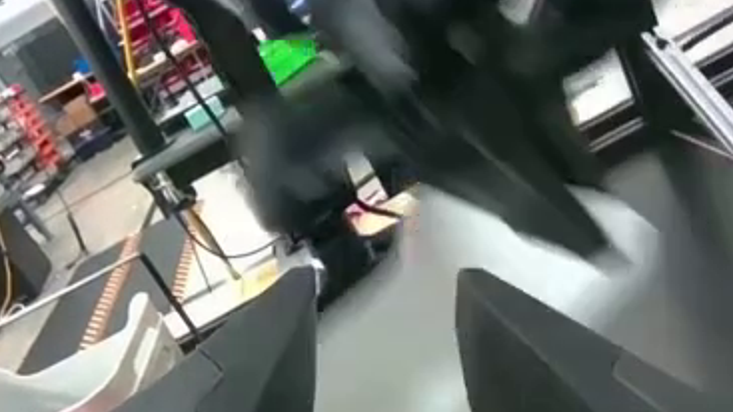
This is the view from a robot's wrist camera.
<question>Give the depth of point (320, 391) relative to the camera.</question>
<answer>Roughly 21.5 inches.</answer>
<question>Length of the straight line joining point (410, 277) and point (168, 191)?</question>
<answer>Roughly 24.4 inches.</answer>
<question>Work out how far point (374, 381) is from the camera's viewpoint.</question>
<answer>Roughly 20.7 inches.</answer>
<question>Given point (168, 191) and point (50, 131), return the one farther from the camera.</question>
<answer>Point (50, 131).</answer>
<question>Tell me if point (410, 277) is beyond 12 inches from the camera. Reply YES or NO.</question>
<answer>YES.</answer>
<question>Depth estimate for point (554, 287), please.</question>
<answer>Roughly 21.2 inches.</answer>
